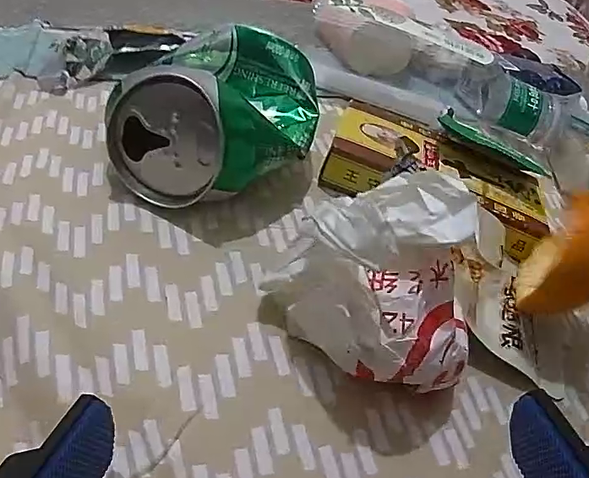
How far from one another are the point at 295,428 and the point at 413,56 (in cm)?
25.1

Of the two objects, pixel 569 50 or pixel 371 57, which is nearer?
pixel 371 57

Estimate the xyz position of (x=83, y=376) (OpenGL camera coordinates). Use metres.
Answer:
(-0.068, -0.043, -0.153)

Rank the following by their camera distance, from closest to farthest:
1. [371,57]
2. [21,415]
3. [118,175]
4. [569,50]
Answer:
[21,415] → [118,175] → [371,57] → [569,50]

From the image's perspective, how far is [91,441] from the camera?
100 millimetres

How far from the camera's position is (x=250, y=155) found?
204mm

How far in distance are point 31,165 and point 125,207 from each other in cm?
5.3

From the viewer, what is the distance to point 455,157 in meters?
0.27

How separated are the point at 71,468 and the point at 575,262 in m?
0.18

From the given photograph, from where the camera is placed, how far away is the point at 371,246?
0.514ft

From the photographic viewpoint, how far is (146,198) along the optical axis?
212mm

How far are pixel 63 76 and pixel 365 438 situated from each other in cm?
25.3

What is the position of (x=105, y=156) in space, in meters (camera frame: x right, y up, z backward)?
(-0.089, 0.039, -0.232)

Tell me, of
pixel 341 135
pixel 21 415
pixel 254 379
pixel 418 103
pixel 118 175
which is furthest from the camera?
pixel 418 103

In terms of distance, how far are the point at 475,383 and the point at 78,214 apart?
17.6cm

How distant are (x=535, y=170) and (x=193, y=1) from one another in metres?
0.33

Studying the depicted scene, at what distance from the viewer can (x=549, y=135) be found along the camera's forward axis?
33.7 centimetres

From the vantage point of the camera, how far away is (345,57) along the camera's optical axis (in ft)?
1.27

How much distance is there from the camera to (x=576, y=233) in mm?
183

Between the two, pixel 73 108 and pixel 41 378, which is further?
pixel 73 108

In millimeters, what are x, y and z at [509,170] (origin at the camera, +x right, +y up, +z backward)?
(123, 41, -278)

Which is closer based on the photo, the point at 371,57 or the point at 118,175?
the point at 118,175

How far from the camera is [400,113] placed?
34.9 centimetres
